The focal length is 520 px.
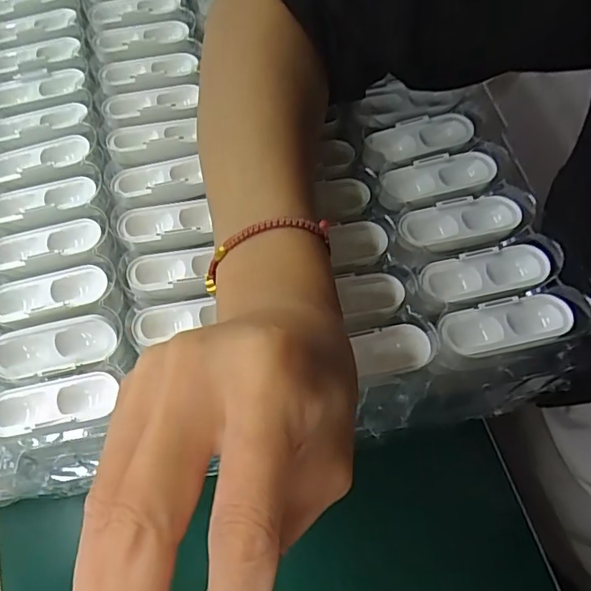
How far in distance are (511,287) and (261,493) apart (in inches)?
8.59

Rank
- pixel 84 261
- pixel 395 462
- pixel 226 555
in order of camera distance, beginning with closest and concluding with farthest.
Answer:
pixel 226 555, pixel 84 261, pixel 395 462

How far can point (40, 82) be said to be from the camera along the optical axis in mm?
332

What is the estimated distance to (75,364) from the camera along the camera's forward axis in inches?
9.95

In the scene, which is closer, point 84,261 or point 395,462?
point 84,261

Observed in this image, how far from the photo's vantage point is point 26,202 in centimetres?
29.2

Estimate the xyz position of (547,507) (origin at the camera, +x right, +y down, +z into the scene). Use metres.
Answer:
(0.179, 0.158, 0.421)

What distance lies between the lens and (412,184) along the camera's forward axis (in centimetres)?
33.0

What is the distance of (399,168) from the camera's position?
0.328m

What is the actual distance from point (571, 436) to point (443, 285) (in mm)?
157

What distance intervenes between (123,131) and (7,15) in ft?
0.489

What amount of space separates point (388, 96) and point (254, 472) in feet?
0.953

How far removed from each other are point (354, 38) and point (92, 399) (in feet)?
0.733

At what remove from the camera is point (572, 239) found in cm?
28.8

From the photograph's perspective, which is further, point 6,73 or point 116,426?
point 6,73

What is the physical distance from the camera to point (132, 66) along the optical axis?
34.2 centimetres

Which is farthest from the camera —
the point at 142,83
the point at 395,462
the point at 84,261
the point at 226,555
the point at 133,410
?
the point at 142,83

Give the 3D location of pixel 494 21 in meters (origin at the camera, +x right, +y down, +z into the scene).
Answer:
(0.082, -0.119, 0.254)

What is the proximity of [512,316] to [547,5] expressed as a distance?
0.140 m

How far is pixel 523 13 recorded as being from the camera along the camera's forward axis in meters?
0.250

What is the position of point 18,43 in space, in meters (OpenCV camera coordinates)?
(-0.196, -0.177, 0.345)

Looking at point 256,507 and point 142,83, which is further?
point 142,83

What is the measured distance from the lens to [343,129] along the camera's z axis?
0.336 meters
